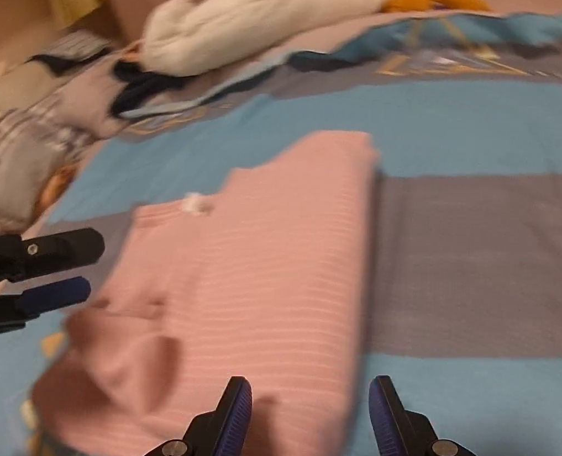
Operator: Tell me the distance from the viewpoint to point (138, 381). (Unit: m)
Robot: 0.137 metres
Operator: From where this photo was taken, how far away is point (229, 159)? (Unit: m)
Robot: 0.420 metres
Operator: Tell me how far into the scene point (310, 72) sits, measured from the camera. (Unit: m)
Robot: 0.589 metres
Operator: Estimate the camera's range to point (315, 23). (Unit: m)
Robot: 0.629 metres
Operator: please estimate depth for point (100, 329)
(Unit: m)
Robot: 0.152 metres
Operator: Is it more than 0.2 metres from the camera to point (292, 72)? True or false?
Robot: true
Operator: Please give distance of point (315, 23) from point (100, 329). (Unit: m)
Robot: 0.698 metres
